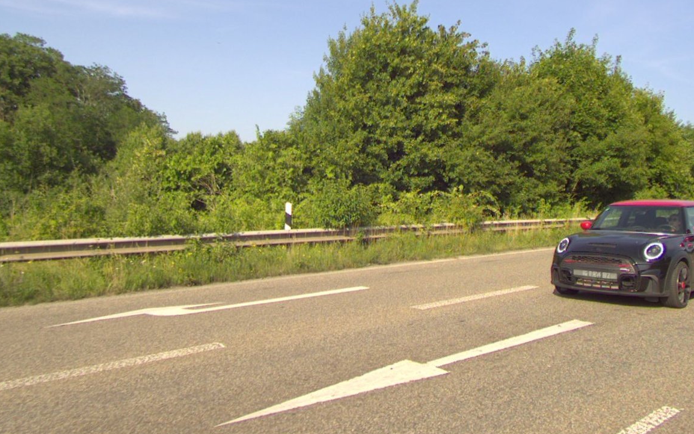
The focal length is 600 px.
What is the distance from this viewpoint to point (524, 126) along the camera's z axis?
2140cm

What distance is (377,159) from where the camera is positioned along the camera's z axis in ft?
66.2

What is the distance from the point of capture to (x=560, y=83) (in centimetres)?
2598

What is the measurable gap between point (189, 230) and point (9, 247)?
306 centimetres

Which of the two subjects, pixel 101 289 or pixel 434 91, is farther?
pixel 434 91

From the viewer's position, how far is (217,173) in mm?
19127

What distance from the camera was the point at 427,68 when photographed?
69.3 ft

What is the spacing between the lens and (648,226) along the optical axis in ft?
30.1

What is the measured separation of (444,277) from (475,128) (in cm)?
1041

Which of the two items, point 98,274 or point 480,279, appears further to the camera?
point 480,279

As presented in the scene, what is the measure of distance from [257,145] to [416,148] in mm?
5497

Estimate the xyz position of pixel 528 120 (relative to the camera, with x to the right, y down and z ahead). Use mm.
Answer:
(6294, -3266, 21072)

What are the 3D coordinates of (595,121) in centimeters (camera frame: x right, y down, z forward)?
(1043, -390, 2570)

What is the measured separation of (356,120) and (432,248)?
23.5 feet

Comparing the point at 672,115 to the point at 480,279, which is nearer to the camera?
the point at 480,279

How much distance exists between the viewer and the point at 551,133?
21520 mm

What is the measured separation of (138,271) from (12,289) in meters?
2.04

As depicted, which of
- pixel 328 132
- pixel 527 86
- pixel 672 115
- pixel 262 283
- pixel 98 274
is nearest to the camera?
pixel 98 274

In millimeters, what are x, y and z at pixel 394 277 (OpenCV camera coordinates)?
(857, 1036, 10904)

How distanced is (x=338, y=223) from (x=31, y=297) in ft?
21.9

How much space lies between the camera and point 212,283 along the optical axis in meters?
9.94

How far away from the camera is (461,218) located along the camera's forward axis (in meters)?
16.5

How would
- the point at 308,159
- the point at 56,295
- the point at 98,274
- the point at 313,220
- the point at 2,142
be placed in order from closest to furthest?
the point at 56,295
the point at 98,274
the point at 313,220
the point at 308,159
the point at 2,142
